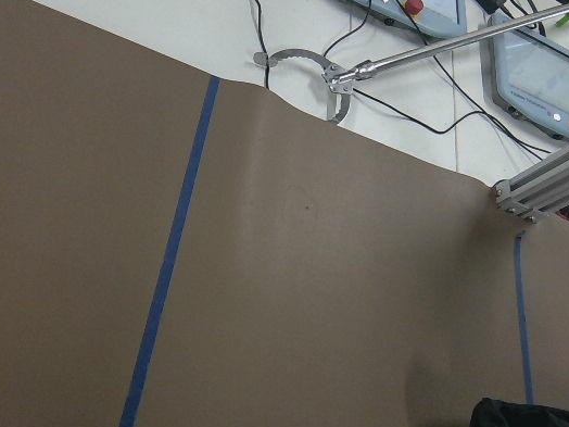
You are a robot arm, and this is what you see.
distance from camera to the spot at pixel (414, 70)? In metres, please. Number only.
0.84
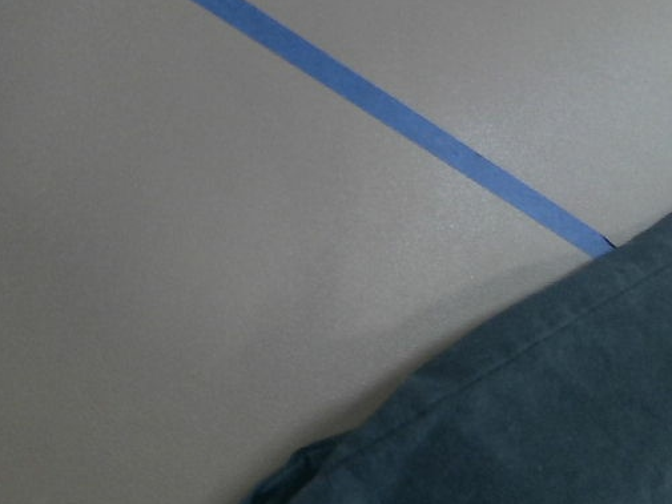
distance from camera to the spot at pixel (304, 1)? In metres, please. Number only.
0.20
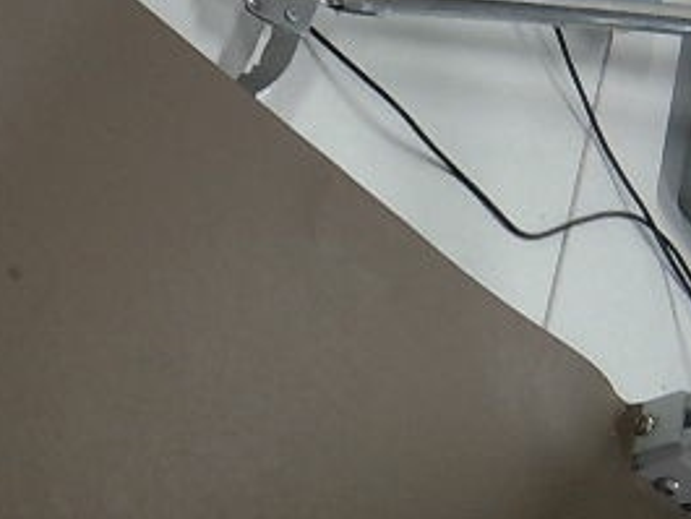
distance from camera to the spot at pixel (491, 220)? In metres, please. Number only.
0.67
